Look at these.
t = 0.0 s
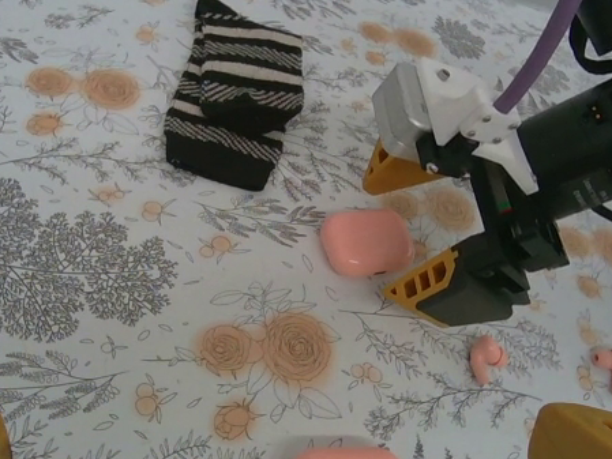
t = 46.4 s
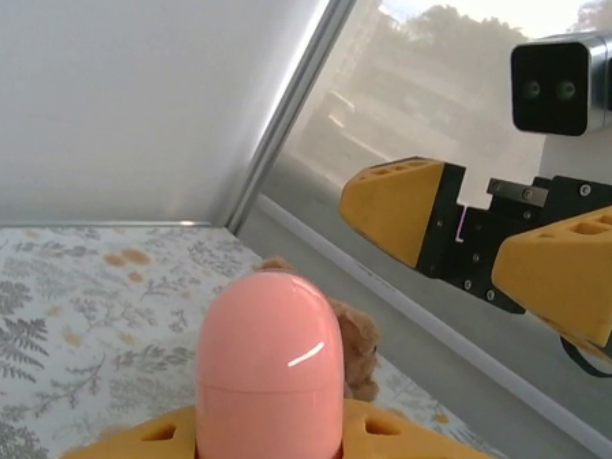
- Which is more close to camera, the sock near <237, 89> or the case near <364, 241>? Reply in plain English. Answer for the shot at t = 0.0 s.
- Of the sock near <237, 89> and the case near <364, 241>, the camera is closer to the case.
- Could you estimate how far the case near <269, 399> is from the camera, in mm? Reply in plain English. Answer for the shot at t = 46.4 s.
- The case near <269, 399> is at a depth of 69 millimeters.
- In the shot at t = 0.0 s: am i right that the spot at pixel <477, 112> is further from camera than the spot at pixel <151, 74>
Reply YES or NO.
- NO.
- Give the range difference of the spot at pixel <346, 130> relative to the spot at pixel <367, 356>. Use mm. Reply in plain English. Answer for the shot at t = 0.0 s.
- The spot at pixel <346, 130> is more remote from the camera than the spot at pixel <367, 356> by 102 millimeters.
